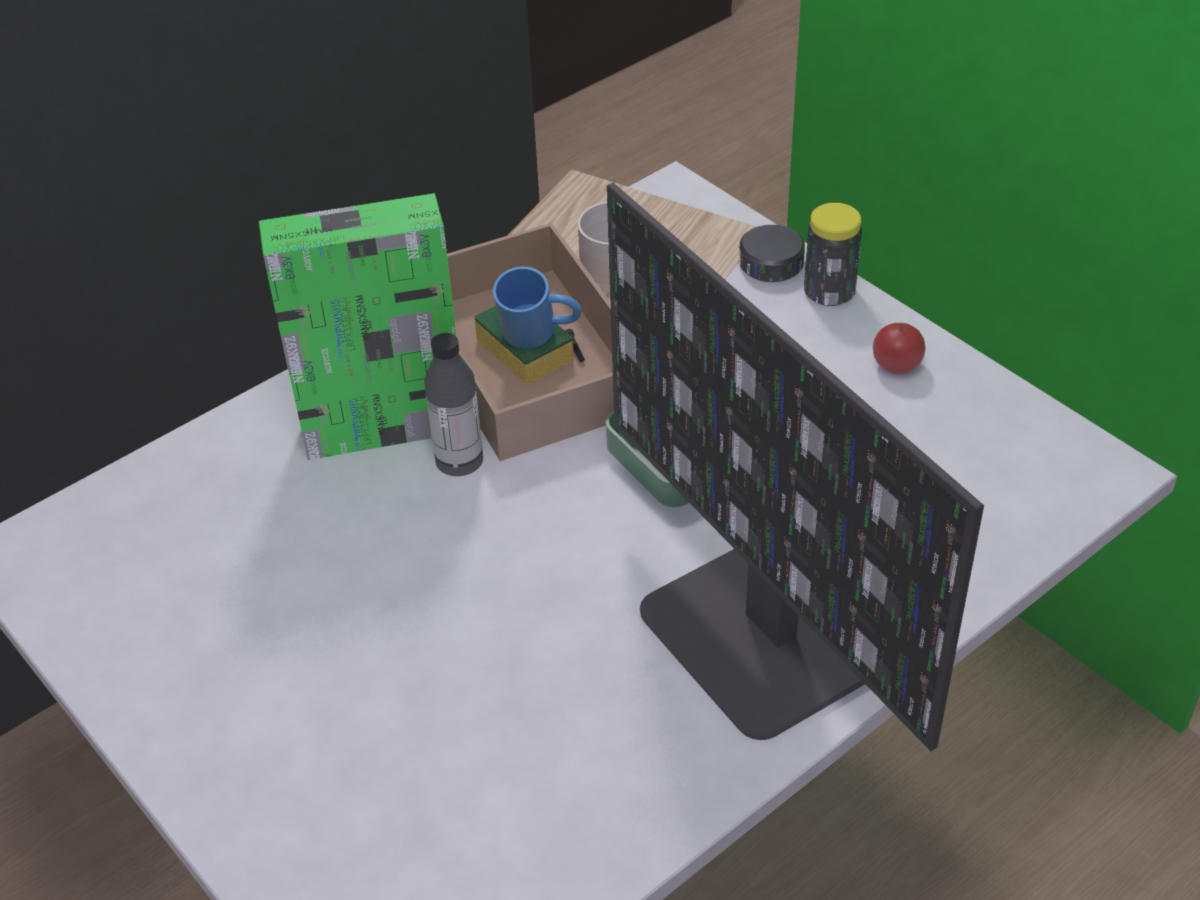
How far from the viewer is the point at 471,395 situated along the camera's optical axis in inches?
72.76

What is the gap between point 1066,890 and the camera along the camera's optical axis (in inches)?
91.24

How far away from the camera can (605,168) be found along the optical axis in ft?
11.735

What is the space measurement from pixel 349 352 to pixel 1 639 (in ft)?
3.087

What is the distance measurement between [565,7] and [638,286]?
7.081 feet

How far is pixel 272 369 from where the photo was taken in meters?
2.528

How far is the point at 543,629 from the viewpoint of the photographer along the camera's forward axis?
5.753 ft

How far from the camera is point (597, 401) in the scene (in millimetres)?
1937

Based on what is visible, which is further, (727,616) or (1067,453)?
(1067,453)

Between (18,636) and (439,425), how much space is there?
50.2cm

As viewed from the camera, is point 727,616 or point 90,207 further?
point 90,207

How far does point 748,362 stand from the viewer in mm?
1493

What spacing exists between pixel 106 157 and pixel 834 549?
45.38 inches

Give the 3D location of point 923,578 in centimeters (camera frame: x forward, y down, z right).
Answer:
(138.7, 10.7, 27.0)

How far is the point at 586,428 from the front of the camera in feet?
6.425

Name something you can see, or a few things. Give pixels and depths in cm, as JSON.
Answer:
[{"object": "box", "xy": [360, 318], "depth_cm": 181.7}, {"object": "bottle", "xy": [453, 409], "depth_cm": 184.4}]

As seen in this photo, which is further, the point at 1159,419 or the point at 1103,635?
the point at 1103,635

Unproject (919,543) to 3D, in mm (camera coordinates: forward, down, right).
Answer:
(1369, 77, 263)
